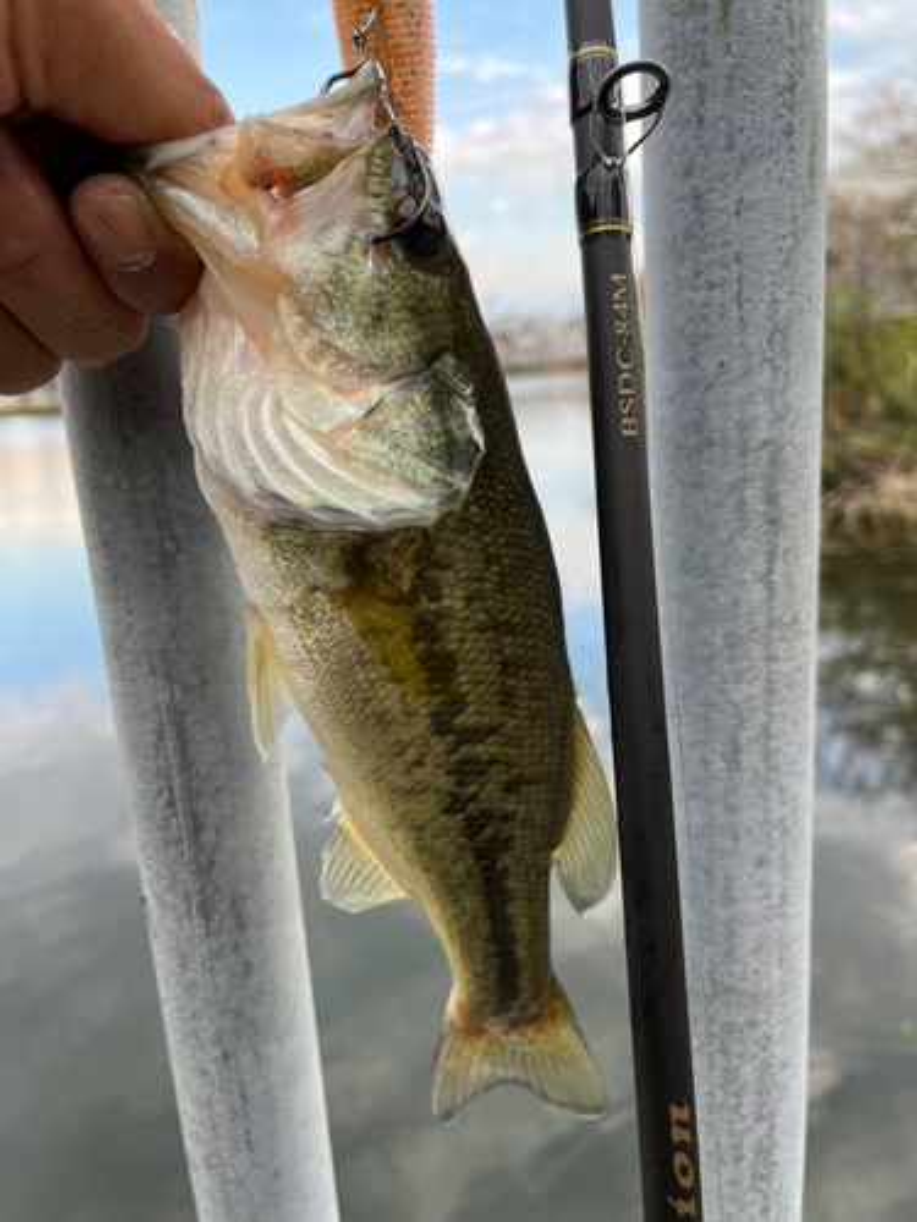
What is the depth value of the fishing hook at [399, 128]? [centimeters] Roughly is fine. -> 25
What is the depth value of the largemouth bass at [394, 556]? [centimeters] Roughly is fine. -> 27
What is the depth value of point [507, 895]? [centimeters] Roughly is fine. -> 29
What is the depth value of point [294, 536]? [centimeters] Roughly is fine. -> 26
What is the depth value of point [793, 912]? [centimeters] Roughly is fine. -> 36
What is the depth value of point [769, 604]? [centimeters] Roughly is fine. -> 34
